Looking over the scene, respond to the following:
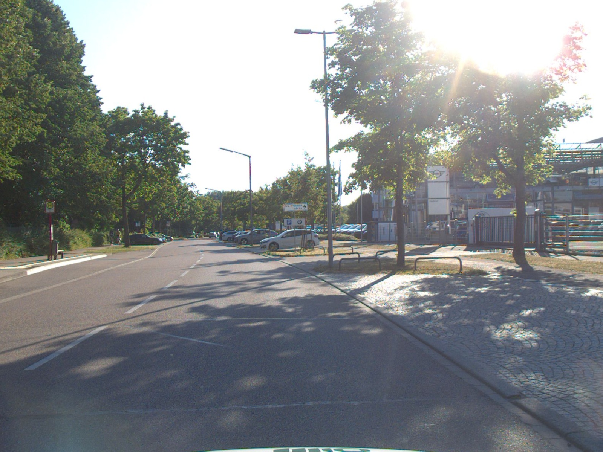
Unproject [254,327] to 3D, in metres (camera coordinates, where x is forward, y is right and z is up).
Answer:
(9.52, -0.74, -1.51)

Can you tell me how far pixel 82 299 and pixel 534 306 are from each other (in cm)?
985

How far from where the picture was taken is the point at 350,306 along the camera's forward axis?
40.4ft

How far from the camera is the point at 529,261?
2196cm

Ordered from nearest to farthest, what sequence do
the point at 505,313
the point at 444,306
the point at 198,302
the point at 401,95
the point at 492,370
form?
1. the point at 492,370
2. the point at 505,313
3. the point at 444,306
4. the point at 198,302
5. the point at 401,95

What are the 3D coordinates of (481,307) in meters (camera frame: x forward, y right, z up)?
(11.00, 3.23, -1.40)

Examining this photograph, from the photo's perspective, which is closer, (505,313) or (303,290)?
(505,313)

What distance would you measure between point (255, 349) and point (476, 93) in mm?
17413

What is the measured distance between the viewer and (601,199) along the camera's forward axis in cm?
6179

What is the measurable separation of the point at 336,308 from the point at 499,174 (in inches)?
598

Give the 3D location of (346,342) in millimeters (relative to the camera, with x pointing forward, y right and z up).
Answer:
(8259, 606, -1510)

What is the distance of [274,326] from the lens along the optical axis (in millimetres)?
9551

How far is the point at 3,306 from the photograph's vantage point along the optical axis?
13.7 metres

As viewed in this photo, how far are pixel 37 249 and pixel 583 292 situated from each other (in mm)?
36591

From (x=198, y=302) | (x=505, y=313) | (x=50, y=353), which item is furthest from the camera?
(x=198, y=302)

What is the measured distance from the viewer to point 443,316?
1027 centimetres

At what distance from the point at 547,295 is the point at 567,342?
4.84m

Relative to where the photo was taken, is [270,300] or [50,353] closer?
[50,353]

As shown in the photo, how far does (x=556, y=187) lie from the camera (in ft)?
204

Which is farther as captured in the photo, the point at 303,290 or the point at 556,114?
the point at 556,114

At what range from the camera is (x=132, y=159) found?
54.2 meters

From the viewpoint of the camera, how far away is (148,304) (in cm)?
1250

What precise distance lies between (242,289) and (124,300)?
126 inches
